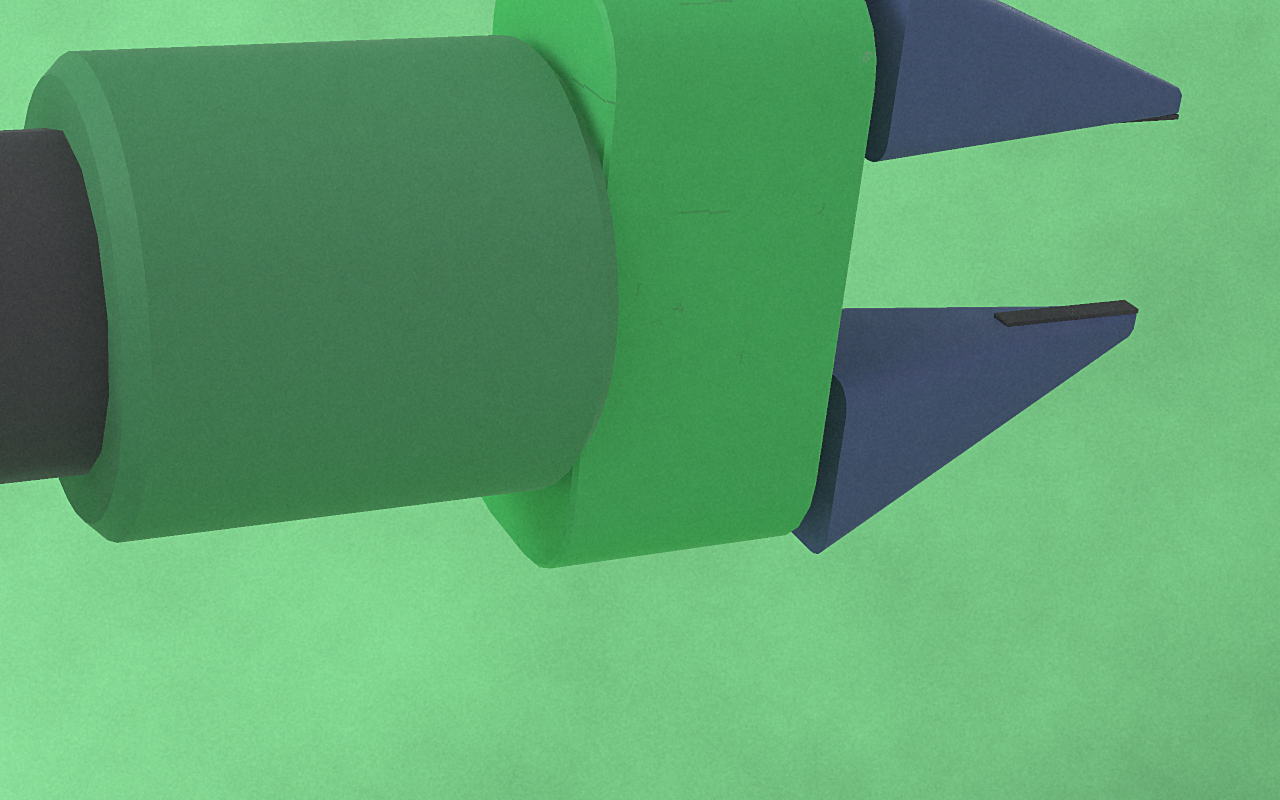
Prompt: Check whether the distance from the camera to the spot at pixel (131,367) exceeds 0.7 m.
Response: no

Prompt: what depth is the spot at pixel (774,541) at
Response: 0.487 m

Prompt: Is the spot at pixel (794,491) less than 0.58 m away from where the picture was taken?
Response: yes

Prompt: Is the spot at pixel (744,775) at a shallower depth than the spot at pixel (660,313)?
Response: no

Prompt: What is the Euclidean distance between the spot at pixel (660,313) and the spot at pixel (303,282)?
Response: 0.060 m

